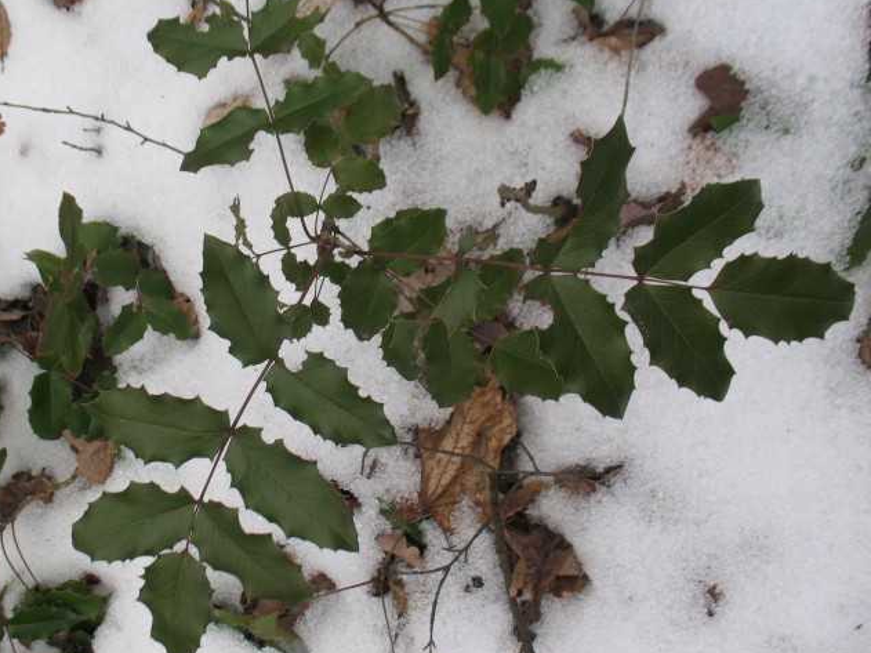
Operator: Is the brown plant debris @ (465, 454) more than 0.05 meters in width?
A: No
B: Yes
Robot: A
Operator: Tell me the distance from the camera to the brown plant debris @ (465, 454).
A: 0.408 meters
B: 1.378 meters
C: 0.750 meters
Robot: A
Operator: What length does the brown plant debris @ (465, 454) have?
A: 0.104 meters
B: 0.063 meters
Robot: B
